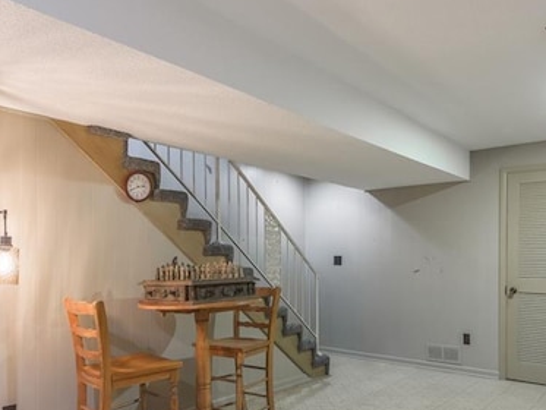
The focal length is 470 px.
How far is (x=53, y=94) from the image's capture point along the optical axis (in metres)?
2.50

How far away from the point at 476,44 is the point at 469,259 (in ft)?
9.75

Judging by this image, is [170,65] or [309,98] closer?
[170,65]

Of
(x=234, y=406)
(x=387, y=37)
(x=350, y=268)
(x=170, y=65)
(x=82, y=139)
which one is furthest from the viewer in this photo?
(x=350, y=268)

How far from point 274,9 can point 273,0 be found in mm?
72

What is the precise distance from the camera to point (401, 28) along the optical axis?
2.40 metres

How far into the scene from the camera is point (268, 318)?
3868mm

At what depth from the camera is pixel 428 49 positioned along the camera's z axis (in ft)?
8.61

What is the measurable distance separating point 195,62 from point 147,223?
1605 millimetres

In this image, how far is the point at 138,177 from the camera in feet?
11.1

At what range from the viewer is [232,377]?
374 cm

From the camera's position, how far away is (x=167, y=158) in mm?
4539

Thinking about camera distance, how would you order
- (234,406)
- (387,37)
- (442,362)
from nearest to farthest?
(387,37), (234,406), (442,362)

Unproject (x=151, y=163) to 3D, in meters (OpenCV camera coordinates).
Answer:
(-0.87, -0.29, 3.53)

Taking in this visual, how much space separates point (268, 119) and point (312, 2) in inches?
31.3

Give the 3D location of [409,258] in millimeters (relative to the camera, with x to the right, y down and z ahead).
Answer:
(1603, 633, 5430)

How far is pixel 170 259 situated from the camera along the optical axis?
3610 millimetres

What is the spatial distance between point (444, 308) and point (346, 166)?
2.12m

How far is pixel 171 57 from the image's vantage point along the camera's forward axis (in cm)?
209

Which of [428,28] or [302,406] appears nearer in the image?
[428,28]

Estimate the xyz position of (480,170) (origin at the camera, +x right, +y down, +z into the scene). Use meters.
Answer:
(2.21, -0.36, 4.93)

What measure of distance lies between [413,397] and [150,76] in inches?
137

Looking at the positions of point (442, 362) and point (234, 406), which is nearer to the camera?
point (234, 406)
